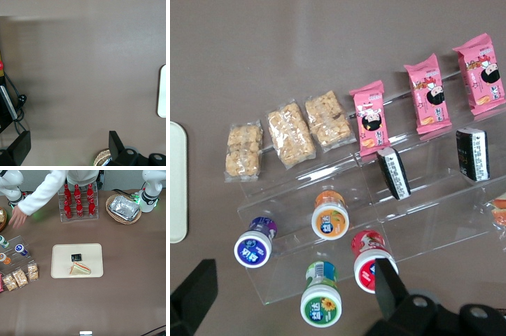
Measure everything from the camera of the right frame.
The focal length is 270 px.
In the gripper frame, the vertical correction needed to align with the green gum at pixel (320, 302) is 147 millimeters down.
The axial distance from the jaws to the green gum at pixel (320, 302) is 179 millimeters.
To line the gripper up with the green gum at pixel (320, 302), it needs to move 16 millimeters right.
